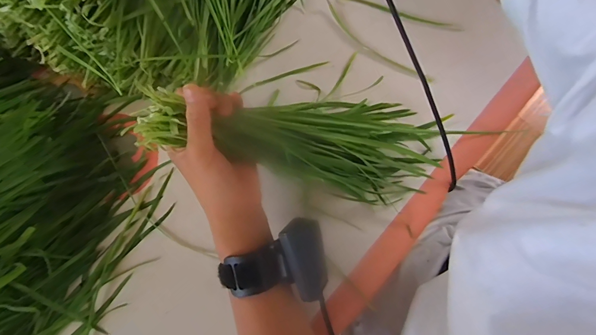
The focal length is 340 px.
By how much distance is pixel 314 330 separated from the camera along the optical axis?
0.32 metres

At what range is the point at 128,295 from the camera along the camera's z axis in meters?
0.34

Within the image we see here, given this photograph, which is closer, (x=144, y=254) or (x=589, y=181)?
(x=589, y=181)

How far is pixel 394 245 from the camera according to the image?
36.0 centimetres

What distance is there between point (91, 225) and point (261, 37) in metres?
0.28

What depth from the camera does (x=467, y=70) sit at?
0.38m

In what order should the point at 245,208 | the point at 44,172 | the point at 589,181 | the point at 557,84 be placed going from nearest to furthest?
the point at 589,181, the point at 557,84, the point at 245,208, the point at 44,172

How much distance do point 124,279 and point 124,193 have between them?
0.09 m

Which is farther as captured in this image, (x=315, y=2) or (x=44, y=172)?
(x=315, y=2)

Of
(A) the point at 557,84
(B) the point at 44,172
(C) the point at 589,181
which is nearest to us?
(C) the point at 589,181

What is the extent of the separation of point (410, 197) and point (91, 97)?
378mm

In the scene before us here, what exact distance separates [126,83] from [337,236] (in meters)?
0.28

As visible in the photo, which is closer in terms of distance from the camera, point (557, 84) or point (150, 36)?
point (557, 84)

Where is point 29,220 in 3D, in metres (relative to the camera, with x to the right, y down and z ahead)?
(-0.257, 0.051, 0.322)

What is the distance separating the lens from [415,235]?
365 millimetres

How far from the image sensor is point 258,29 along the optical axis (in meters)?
0.40

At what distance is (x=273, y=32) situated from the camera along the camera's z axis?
1.335ft

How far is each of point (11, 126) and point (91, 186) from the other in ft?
0.30

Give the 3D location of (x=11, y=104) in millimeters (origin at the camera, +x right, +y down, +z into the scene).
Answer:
(-294, -64, 345)

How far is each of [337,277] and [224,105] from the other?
8.11 inches

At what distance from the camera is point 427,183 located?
37.2 cm

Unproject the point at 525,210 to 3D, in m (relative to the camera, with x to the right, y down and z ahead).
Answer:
(0.156, 0.029, 0.231)

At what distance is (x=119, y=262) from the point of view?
0.35 metres
